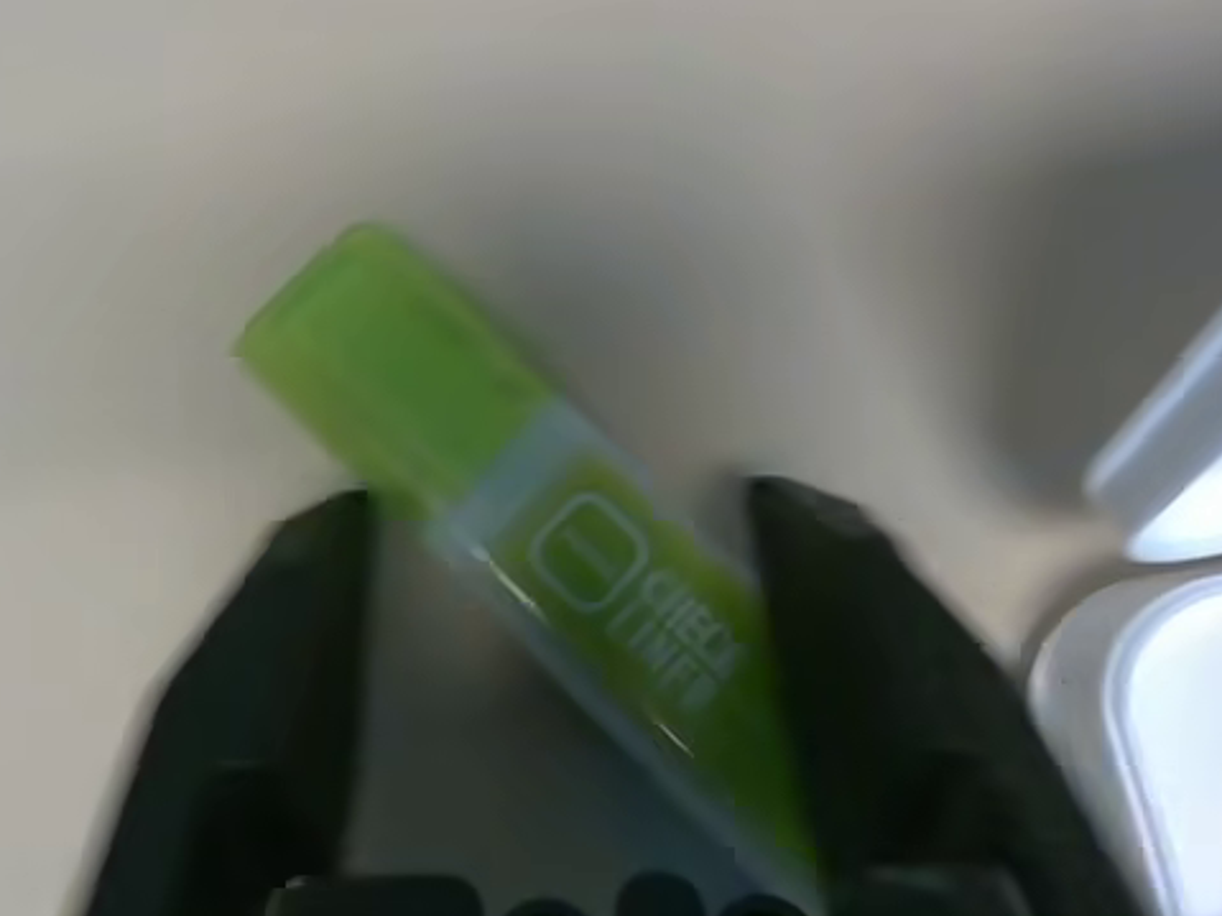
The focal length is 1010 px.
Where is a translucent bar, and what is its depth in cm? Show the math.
Position in the image: (529, 565)
Edge pixels: (298, 272), (792, 771)
Apparent span = sqrt((792 - 298)^2 + (771 - 272)^2) = 702 px
True span ≈ 8.4 cm
Depth = focal length * true span / apparent span = 1010 * 8.4 / 702 = 12.1 cm
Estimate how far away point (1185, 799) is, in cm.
11.8
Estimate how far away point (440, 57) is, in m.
0.14
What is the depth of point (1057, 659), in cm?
12.2
